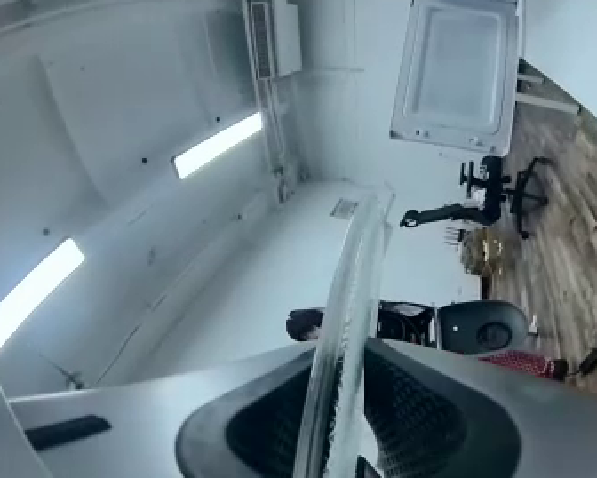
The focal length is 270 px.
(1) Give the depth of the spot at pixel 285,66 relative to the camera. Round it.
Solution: 2.88 m
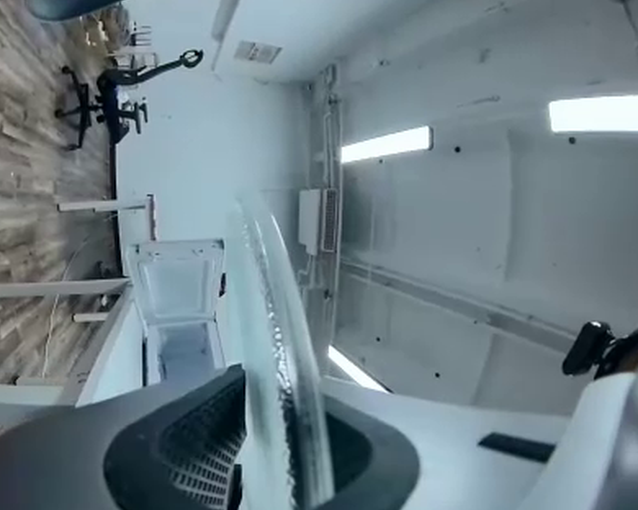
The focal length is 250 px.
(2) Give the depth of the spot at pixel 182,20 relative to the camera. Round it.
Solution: 1.71 m
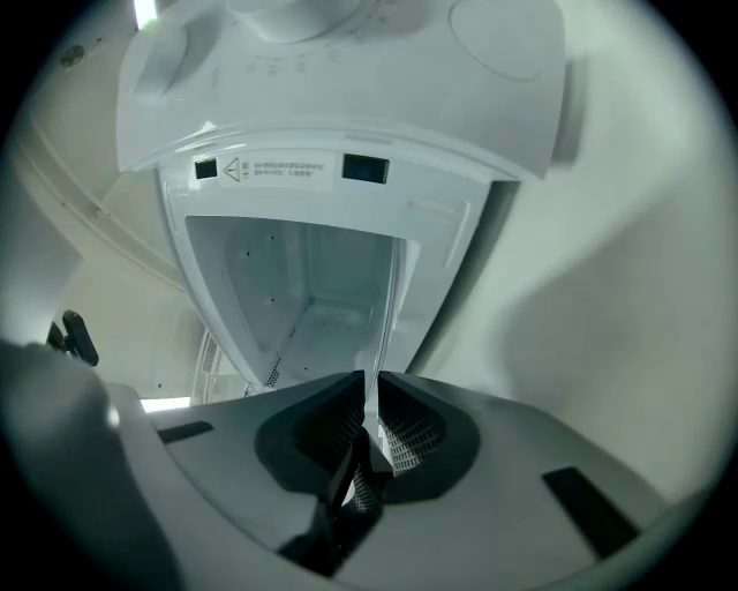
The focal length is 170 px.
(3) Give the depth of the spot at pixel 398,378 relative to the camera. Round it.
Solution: 0.09 m
